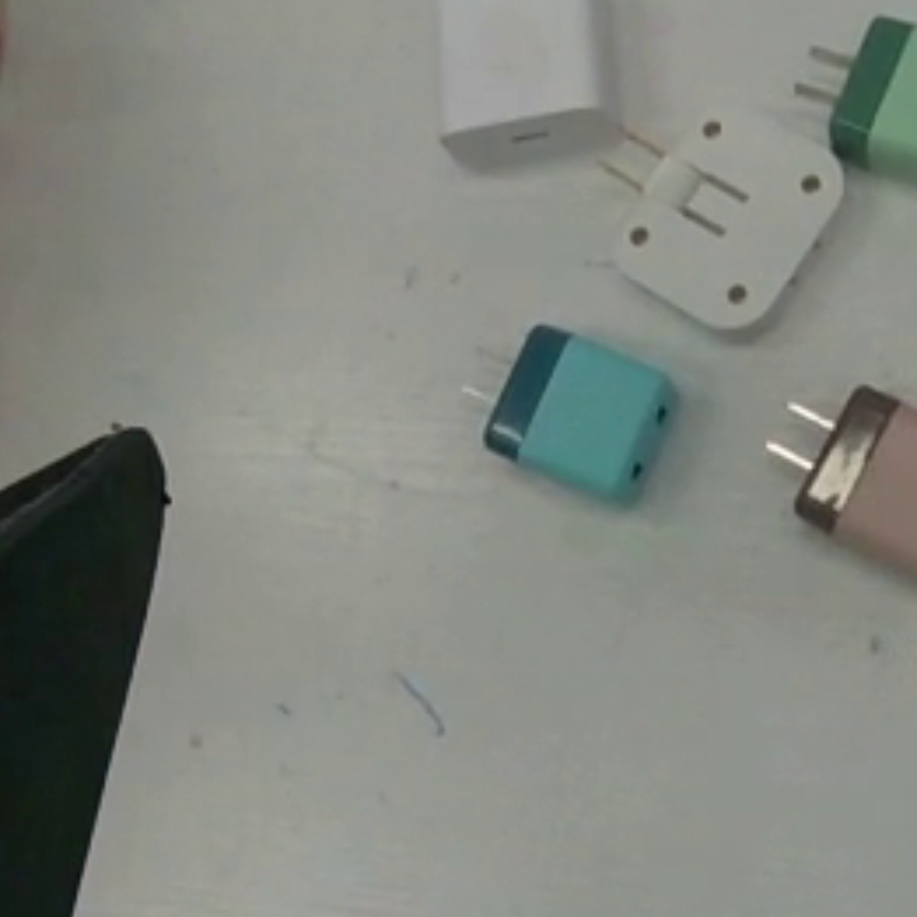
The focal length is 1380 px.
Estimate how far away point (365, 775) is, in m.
0.412
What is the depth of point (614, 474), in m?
0.391
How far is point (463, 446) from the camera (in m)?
0.433
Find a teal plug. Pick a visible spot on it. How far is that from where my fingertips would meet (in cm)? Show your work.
Where the fingertips would meet: at (554, 468), depth ≈ 14.9 cm
Teal plug: at (582, 411), depth ≈ 39.7 cm
Ahead = object depth − fingertip depth = 39.7 − 14.9 = 24.8 cm
Right of the fingertips ≈ 0.6 cm
Down from the fingertips ≈ 1.4 cm
Total distance = √(ahead² + right² + down²) = √(24.8² + 0.6² + 1.4²) = 24.8 cm
